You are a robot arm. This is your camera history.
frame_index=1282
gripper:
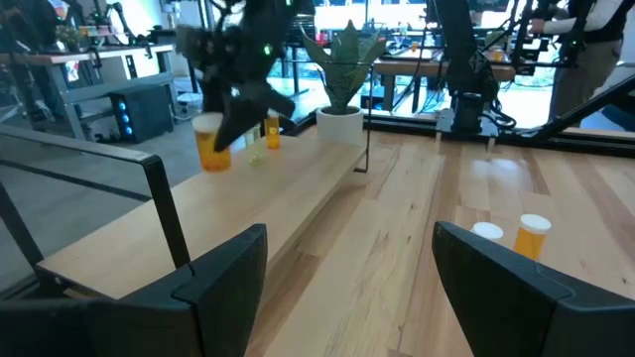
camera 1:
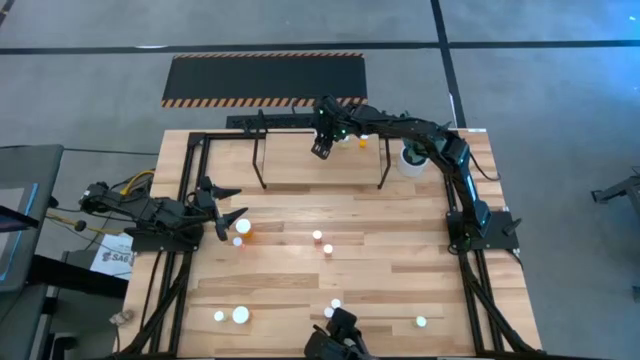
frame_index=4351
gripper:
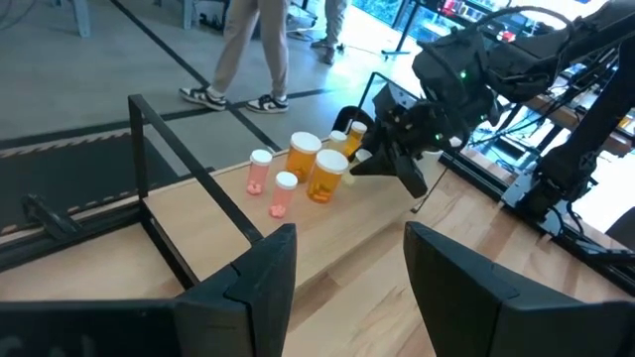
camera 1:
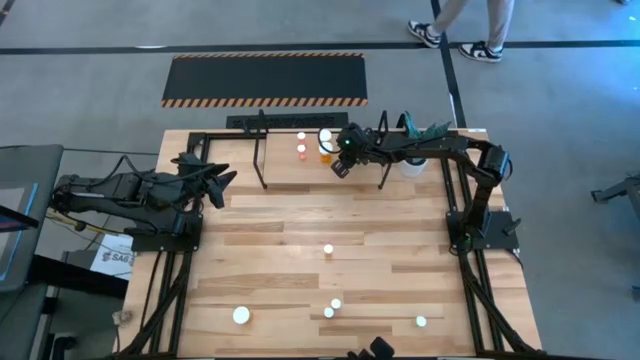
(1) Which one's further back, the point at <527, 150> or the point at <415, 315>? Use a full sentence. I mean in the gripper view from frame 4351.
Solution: Checking the point at <527, 150> against the point at <415, 315>, the farther from the camera turns out to be the point at <527, 150>.
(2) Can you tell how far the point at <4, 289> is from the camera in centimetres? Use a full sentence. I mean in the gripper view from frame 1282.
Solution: Measured from the camera, the point at <4, 289> is 144.2 cm away.
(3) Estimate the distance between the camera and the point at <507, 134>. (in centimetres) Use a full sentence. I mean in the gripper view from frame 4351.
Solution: From the lens, the point at <507, 134> is about 251.1 cm away.
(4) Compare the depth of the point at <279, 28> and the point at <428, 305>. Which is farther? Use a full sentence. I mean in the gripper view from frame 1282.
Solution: Between the point at <279, 28> and the point at <428, 305>, the object deeper in the scene is the point at <279, 28>.
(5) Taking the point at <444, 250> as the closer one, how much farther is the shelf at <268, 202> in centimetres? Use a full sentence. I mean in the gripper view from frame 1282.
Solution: How much farther the shelf at <268, 202> is than the point at <444, 250> from the camera: 29.0 cm.
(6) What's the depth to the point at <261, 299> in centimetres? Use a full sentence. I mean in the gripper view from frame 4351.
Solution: Looking through the camera, the point at <261, 299> is about 6.6 cm away.
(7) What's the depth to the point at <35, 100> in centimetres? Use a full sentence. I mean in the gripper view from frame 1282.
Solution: The estimated depth of the point at <35, 100> from the camera is 300.0 cm.
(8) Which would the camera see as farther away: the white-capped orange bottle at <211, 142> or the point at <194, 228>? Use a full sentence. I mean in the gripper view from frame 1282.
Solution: As for the white-capped orange bottle at <211, 142> and the point at <194, 228>, the farther away is the white-capped orange bottle at <211, 142>.
